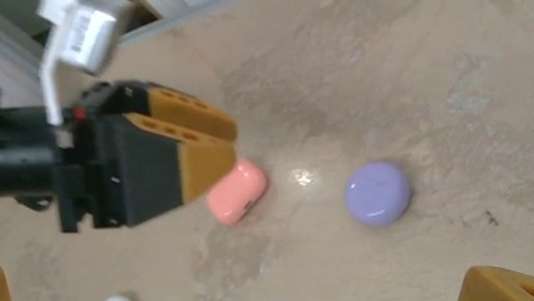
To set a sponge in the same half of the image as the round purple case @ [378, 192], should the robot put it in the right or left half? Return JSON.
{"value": "right"}
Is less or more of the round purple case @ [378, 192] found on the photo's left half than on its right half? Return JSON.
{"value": "less"}
